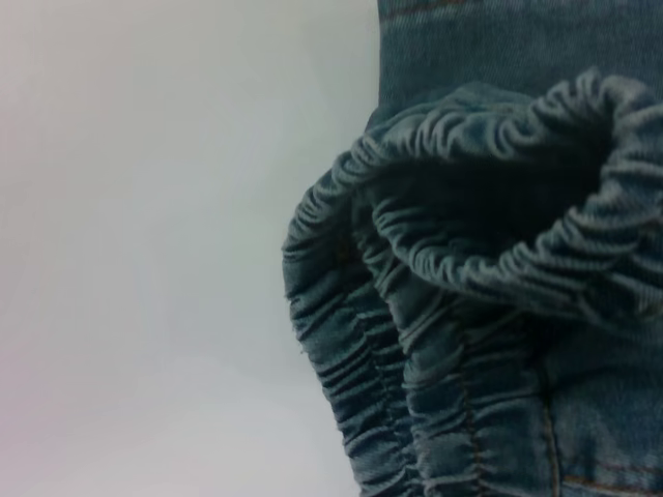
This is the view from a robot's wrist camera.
Farther one, pixel column 82, row 132 or the waist near column 455, row 312?
pixel column 82, row 132
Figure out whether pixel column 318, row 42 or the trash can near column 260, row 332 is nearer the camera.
trash can not visible
